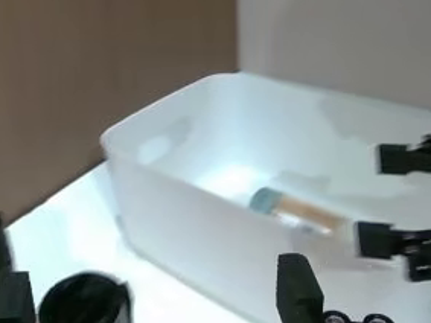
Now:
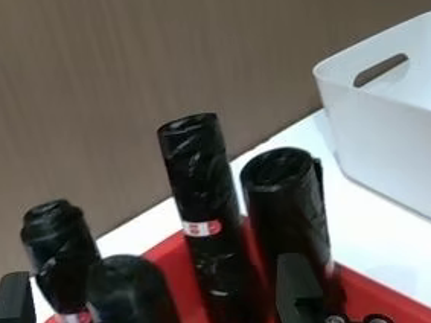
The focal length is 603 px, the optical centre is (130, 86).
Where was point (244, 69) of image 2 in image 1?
[23, 127]
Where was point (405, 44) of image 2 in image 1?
[186, 110]
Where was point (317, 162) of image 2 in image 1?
[126, 292]
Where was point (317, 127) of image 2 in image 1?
[98, 188]
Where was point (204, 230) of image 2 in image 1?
out of view
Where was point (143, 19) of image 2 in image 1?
out of view
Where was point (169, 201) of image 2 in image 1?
out of view
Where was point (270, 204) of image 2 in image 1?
out of view
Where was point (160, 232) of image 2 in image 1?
out of view
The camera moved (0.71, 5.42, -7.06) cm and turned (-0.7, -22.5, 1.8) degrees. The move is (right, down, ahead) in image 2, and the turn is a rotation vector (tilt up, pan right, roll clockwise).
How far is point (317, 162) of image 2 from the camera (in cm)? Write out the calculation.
In image 1: (126, 292)
Lens distortion: small
With the camera's turn undone = (126, 292) rotated by (0.7, 22.5, -1.8) degrees = (382, 296)
Parallax in y = 296 - 162 = 134 px
Pixels from centre = 296 - 86 = 210 px
Depth = (focal length * move down - pixels from centre * move ahead) / parallax = (603 * 5.42 - 210 * (-7.06)) / 134 = (3268.26 - (-1482.6)) / 134 = 4750.86 / 134 = 35.5 cm
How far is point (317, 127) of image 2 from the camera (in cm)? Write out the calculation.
In image 1: (98, 188)
Lens distortion: small
With the camera's turn undone = (98, 188) rotated by (0.7, 22.5, -1.8) degrees = (346, 183)
Parallax in y = 183 - 127 = 56 px
Pixels from centre = 183 - 86 = 97 px
Depth = (focal length * move down - pixels from centre * move ahead) / parallax = (603 * 5.42 - 97 * (-7.06)) / 56 = (3268.26 - (-684.82)) / 56 = 3953.08 / 56 = 70.6 cm
